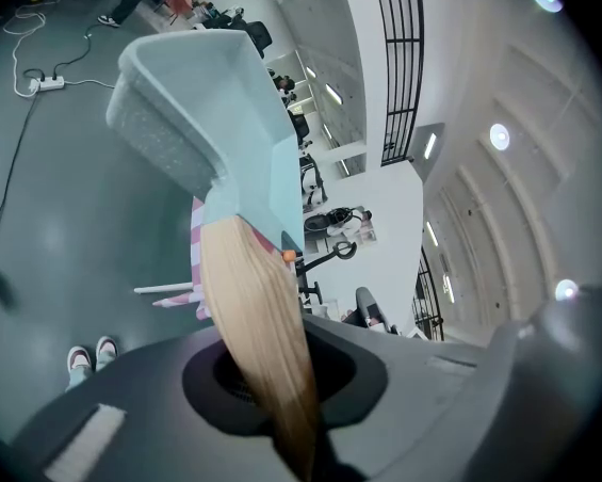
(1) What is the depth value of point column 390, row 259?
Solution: 3.444 meters
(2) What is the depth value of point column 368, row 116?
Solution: 2.662 meters
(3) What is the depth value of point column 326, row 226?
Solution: 3.058 meters
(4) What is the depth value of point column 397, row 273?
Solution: 3.334 meters
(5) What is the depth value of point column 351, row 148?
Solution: 3.491 meters
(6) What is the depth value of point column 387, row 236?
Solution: 3.580 meters
